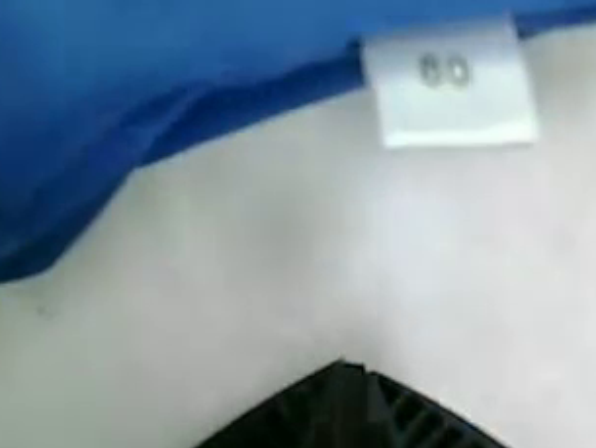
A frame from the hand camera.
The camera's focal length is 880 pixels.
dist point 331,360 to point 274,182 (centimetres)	2.6
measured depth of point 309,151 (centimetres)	11.7
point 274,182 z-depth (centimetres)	11.9
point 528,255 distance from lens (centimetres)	11.4
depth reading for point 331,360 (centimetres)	12.4
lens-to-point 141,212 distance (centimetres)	12.4
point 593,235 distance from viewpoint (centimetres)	11.2
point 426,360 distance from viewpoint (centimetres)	12.1
